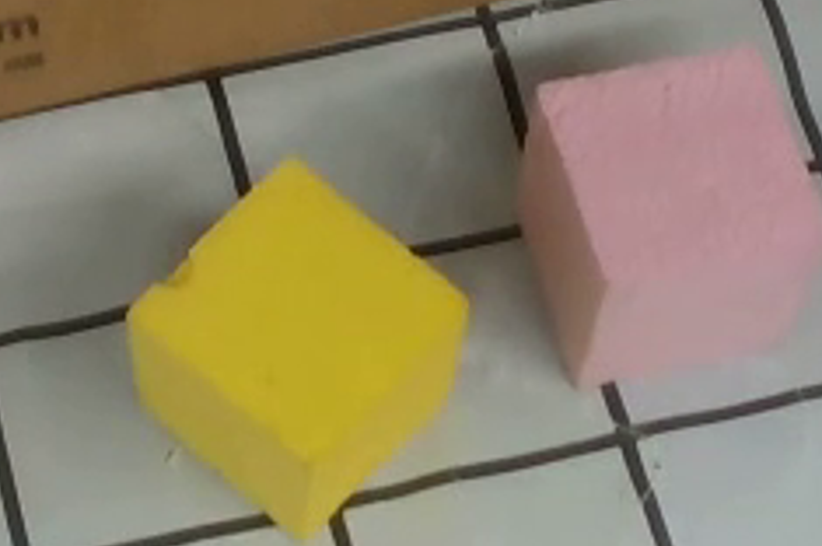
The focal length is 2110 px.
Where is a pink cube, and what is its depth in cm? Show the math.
Location: (666, 204)
Edges: (642, 63), (702, 362)
Size in pixels = √((702 − 642)² + (362 − 63)²) = 305 px
Physical size ≈ 4.8 cm
Depth = focal length × physical size / size in pixels = 2110 × 4.8 / 305 = 33.2 cm
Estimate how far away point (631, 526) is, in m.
0.330
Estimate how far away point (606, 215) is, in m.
0.311
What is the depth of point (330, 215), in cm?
30.7
